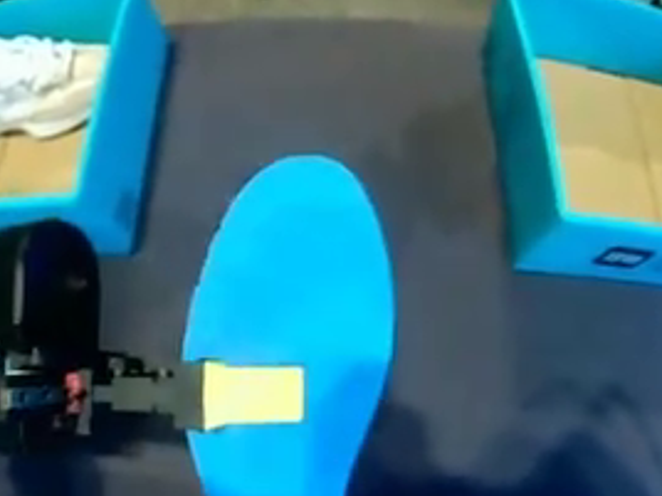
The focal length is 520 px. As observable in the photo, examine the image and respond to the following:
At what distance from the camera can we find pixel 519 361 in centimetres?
50.4

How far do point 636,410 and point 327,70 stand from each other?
1.737 ft

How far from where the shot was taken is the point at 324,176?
0.755ft

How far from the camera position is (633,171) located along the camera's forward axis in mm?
576

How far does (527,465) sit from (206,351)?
0.40 m

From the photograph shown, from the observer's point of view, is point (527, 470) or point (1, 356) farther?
point (527, 470)

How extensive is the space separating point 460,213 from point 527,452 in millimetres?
258

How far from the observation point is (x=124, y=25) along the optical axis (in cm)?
48.5

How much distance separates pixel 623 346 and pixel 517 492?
200mm

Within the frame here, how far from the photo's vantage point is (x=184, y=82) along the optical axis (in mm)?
615

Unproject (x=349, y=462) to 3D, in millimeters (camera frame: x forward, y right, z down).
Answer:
(202, 10, 88)

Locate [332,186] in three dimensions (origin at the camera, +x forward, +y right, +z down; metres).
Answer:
(0.229, 0.001, -0.027)

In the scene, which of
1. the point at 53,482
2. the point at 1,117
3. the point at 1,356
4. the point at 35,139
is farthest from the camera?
the point at 35,139

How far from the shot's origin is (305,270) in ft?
0.71

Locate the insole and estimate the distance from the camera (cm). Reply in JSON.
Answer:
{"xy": [302, 285], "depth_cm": 21.6}

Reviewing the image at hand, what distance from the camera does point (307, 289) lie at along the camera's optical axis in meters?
0.21

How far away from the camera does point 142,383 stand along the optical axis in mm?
190

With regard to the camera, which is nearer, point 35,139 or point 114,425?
point 114,425
